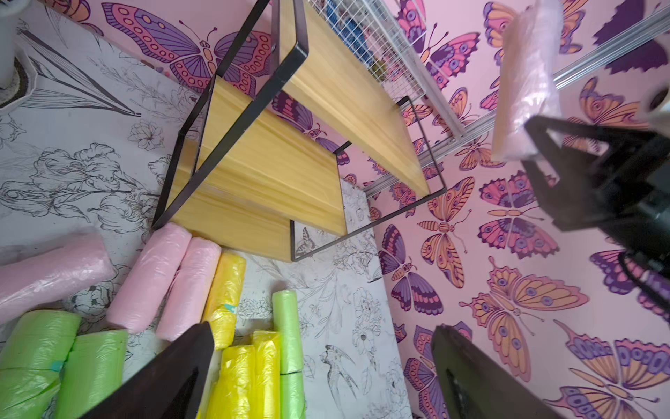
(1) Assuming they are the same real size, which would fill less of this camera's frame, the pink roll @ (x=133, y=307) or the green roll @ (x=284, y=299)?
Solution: the green roll
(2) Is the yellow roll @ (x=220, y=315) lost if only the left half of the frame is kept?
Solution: no
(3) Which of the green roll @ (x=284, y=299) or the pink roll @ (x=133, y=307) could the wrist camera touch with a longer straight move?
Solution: the green roll
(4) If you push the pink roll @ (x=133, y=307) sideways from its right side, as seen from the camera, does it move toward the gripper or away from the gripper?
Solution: away from the gripper
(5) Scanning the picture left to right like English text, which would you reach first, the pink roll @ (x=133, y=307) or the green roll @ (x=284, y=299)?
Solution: the pink roll
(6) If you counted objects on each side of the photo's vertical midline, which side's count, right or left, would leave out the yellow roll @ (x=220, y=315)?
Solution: right
